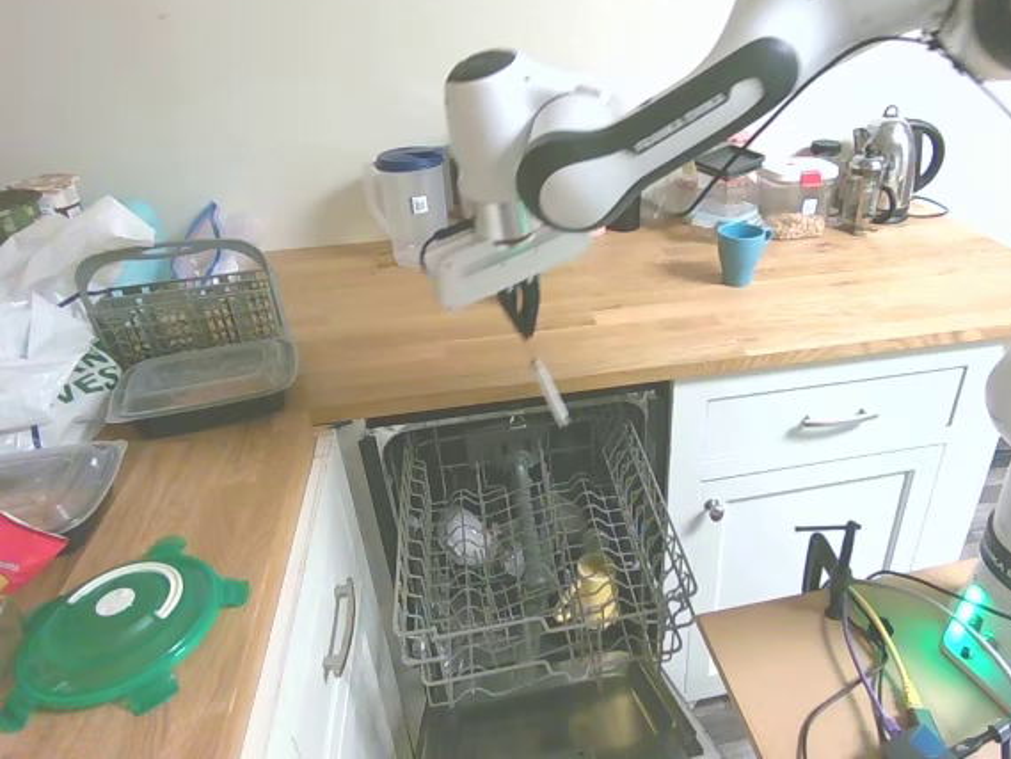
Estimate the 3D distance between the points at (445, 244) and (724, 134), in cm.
32.0
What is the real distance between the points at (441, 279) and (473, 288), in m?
0.044
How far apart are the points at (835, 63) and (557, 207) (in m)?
0.261
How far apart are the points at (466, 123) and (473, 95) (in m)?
0.028
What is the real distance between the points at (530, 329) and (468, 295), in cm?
12.2
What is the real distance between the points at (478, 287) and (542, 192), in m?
0.212
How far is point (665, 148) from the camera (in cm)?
58.7
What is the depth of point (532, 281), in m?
0.841
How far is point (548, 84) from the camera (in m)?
0.665
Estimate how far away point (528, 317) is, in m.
0.872
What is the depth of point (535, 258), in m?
0.814
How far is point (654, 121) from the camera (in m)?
0.573
